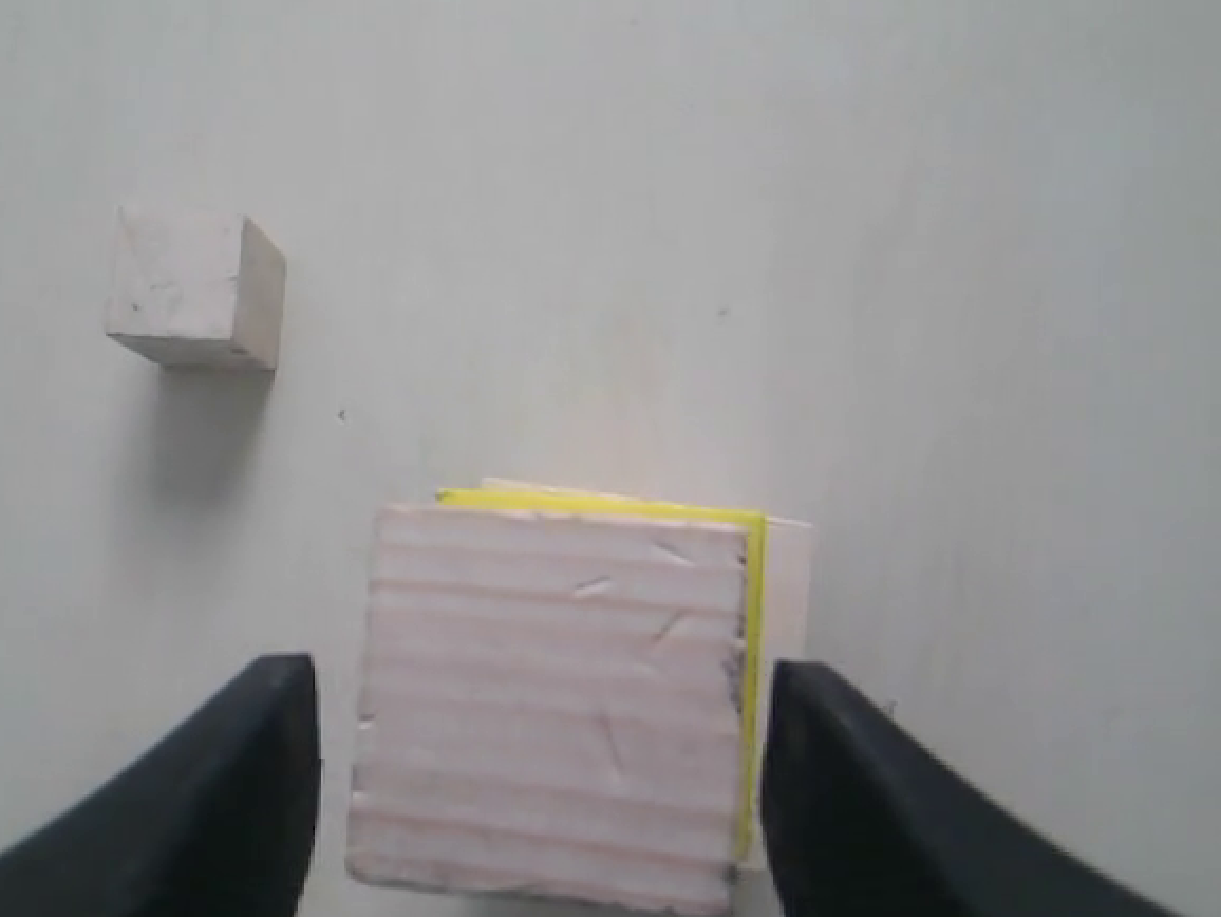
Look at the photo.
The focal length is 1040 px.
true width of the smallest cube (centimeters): 5.2
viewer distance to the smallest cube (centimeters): 30.5
